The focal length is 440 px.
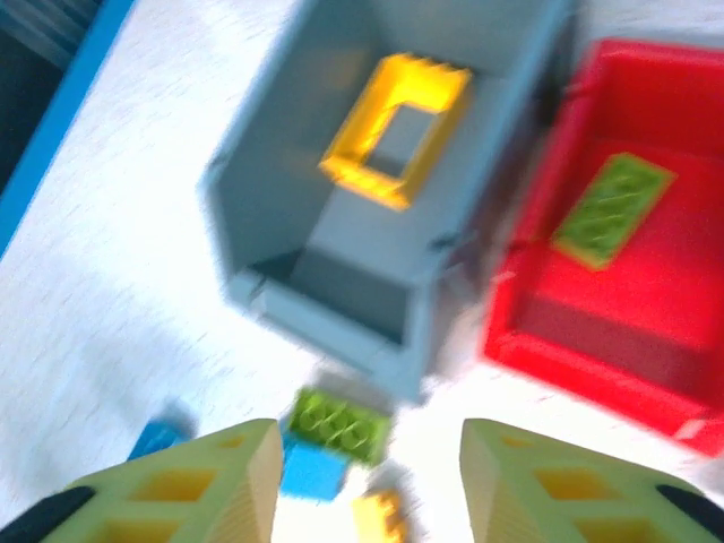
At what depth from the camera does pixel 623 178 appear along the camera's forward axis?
0.259 meters

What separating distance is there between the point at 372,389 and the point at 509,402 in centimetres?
9.0

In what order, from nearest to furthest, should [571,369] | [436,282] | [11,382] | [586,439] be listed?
[436,282] → [571,369] → [586,439] → [11,382]

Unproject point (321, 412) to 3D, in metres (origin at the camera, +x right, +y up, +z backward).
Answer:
(-0.027, -0.090, -0.291)

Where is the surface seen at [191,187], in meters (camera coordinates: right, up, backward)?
(-0.162, 0.084, -0.417)

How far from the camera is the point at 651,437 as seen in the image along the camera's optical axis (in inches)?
9.53

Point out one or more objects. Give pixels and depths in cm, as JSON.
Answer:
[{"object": "red bin", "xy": [679, 373], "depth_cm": 24.3}, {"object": "gray bin", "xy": [259, 169], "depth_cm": 27.4}, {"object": "lime green brick", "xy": [612, 209], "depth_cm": 25.9}, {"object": "yellow frame brick", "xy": [396, 130], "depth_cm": 34.8}]

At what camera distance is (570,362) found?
0.740ft

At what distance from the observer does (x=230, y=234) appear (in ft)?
0.901

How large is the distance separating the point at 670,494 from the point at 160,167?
1.549ft

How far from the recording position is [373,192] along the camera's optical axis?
12.97 inches

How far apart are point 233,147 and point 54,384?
0.320 meters

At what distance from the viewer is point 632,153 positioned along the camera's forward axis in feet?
0.917

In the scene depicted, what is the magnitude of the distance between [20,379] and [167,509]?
488mm

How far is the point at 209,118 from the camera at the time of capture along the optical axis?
1.422 feet

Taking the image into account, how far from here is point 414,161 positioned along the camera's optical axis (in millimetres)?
306

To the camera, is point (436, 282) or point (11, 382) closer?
point (436, 282)

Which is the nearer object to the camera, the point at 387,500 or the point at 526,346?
the point at 526,346
